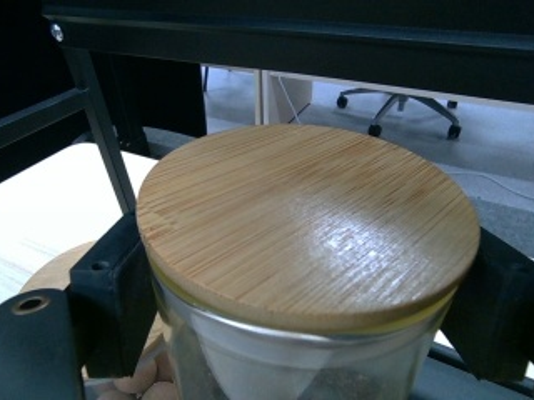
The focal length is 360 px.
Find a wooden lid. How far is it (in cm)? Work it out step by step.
Position in the image: (311, 229)
Opposite edges: (141, 229), (478, 229)
Apparent size = 478 - 141 = 337 px
Real size ≈ 6.7 cm
Distance = focal length · real size / apparent size = 360 · 6.7 / 337 = 7.2 cm
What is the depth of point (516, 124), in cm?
186.9
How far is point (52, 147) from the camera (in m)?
1.12
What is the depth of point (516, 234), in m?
1.24
